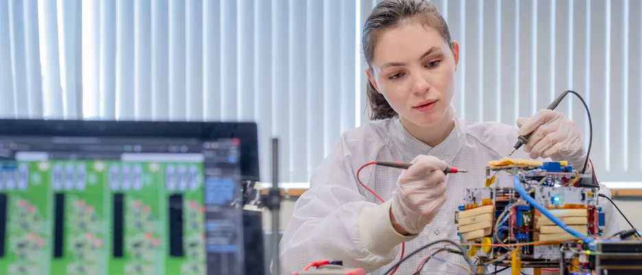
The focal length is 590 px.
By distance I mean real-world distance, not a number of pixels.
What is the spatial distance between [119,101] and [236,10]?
2.22 feet

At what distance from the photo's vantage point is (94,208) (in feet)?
1.96

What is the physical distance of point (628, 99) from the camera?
2574mm

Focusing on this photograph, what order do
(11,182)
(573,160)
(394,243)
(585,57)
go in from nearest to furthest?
(11,182)
(394,243)
(573,160)
(585,57)

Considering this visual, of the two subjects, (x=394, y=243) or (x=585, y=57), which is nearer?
(x=394, y=243)

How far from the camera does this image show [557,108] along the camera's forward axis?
8.44 ft

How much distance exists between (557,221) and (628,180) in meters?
2.03

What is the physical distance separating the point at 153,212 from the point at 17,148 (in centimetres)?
15

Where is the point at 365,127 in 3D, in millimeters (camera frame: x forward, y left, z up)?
(1531, -117, 27)

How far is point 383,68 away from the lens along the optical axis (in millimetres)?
1270

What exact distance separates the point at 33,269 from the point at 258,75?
6.84 ft

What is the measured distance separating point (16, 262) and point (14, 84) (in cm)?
240

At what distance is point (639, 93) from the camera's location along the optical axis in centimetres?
257

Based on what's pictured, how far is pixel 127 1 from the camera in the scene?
8.80ft

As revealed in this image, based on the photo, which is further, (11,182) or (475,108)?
(475,108)

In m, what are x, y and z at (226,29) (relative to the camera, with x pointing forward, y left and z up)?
(2.65, 0.43, 0.49)

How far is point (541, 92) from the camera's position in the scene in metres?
2.58

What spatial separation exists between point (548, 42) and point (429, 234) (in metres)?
1.59

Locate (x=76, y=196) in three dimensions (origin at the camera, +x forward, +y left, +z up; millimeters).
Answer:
(594, 248, -60)

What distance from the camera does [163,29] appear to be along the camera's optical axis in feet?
8.71

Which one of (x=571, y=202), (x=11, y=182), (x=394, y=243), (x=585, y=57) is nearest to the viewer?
(x=11, y=182)

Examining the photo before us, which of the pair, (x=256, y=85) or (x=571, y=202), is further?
(x=256, y=85)

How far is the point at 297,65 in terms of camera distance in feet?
8.66
